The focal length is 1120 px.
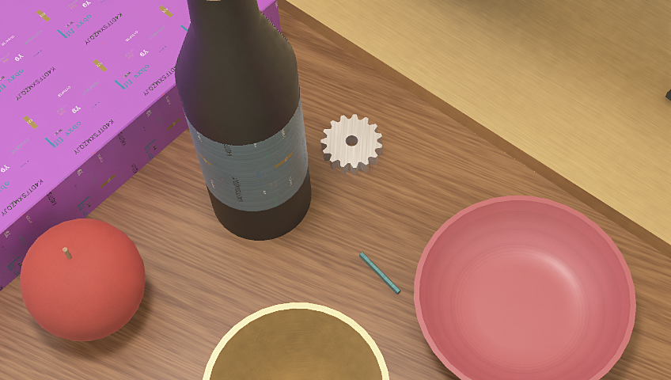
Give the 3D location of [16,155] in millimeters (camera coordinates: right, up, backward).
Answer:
(-179, 19, -630)

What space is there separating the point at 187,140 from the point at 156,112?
0.141 ft

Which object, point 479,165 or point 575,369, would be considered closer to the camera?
point 575,369

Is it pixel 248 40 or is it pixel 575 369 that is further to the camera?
pixel 575 369

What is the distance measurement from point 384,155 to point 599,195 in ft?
0.425

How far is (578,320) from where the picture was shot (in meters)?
0.624

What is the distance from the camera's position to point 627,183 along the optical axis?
651 millimetres

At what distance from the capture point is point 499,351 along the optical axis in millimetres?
618

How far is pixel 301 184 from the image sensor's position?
0.629 m

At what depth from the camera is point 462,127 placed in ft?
2.254

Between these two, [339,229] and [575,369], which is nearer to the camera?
[575,369]

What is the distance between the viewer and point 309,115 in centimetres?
69.5

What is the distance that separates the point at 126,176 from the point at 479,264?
0.216m

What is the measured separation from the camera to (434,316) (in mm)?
617

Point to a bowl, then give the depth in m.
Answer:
(524, 293), 0.633 m

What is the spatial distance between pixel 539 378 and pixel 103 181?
27.3cm

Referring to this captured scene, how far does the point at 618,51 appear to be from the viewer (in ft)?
2.269

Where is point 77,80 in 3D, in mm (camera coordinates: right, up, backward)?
(-150, 64, -651)
